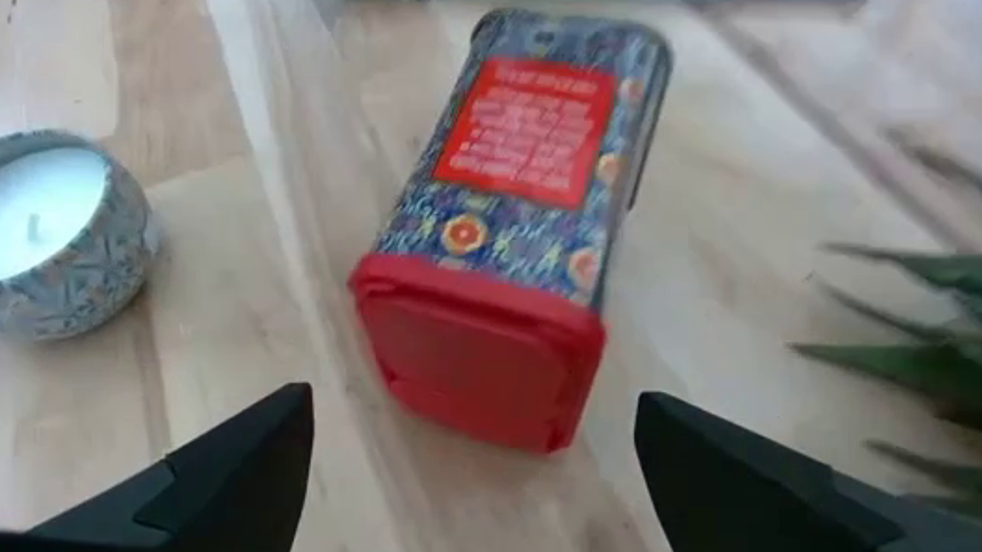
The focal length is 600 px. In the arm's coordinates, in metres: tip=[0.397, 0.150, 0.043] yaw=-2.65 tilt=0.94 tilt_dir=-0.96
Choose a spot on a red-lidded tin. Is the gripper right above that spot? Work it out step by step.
Red-lidded tin: pixel (477, 279)
Going straight down, the gripper lands at: (497, 488)
Offset right in the image ≈ 0.001 m
Offset up in the image ≈ 0.017 m
Image right, in the arm's axes = (cos(yaw), sin(yaw)) = (cos(-2.65), sin(-2.65)) = (-0.882, -0.472)
Image up, in the arm's axes = (-sin(yaw), cos(yaw)) = (0.472, -0.882)
Move = offset right * image right + offset up * image up = 0.001 * (-0.882, -0.472) + 0.017 * (0.472, -0.882) = (0.007, -0.015) m
New position = tip + move = (0.397, 0.150) + (0.007, -0.015) = (0.404, 0.135) m
Length of the move = sqrt(0.007^2 + (-0.015)^2) = 0.017 m
Lined up (within 0.02 m)? 0.017 < 0.02, so yes
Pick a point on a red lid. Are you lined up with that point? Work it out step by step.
Red lid: pixel (488, 344)
Going straight down, the gripper lands at: (497, 488)
Offset right in the image ≈ 0.002 m
Offset up in the image ≈ 0.010 m
Image right, in the arm's axes = (cos(yaw), sin(yaw)) = (cos(-2.65), sin(-2.65)) = (-0.882, -0.472)
Image up, in the arm's axes = (-sin(yaw), cos(yaw)) = (0.472, -0.882)
Move = offset right * image right + offset up * image up = 0.002 * (-0.882, -0.472) + 0.010 * (0.472, -0.882) = (0.003, -0.010) m
New position = tip + move = (0.397, 0.150) + (0.003, -0.010) = (0.400, 0.140) m
Length of the move = sqrt(0.003^2 + (-0.010)^2) = 0.010 m
Lined up (within 0.02 m)? 0.010 < 0.02, so yes
